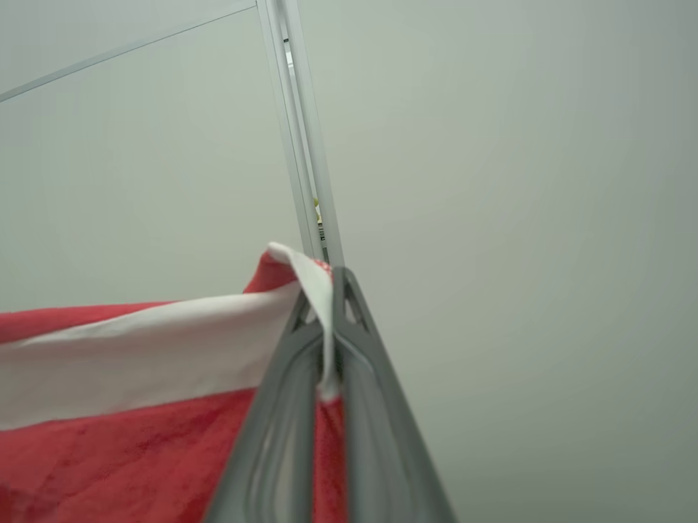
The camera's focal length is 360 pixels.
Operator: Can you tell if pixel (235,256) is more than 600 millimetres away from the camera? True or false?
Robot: true
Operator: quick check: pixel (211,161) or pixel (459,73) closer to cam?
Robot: pixel (459,73)
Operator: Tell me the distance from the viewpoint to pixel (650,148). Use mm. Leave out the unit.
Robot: 608
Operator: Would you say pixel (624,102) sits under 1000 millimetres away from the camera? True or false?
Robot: true
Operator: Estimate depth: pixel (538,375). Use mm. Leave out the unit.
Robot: 664
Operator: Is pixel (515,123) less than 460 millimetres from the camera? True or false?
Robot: false
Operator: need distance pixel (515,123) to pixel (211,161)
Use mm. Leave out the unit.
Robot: 605
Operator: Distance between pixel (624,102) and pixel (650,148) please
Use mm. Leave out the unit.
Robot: 91
